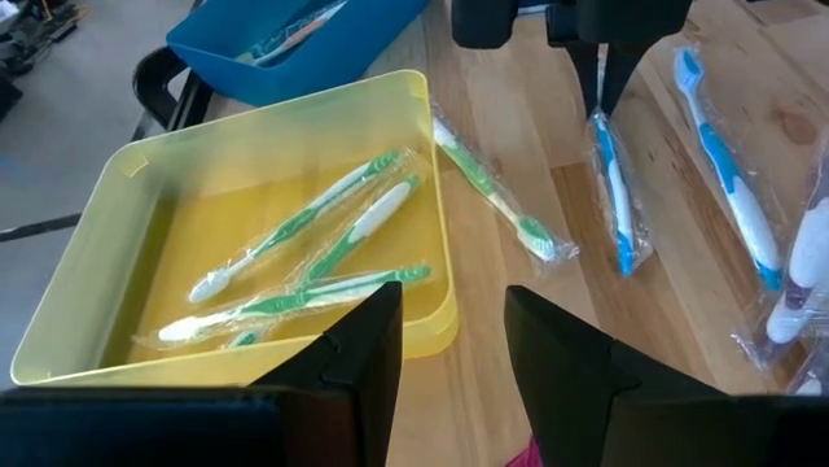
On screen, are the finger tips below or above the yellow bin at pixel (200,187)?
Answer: below
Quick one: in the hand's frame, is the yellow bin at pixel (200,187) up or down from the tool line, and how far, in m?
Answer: 0.028 meters down
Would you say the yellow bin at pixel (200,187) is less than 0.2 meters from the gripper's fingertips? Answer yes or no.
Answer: no
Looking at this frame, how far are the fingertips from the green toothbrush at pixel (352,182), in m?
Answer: 0.229 meters
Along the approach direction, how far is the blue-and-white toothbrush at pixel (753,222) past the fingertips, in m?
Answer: 0.120 meters
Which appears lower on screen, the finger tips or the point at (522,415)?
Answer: the point at (522,415)
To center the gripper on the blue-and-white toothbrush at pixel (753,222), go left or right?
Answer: right
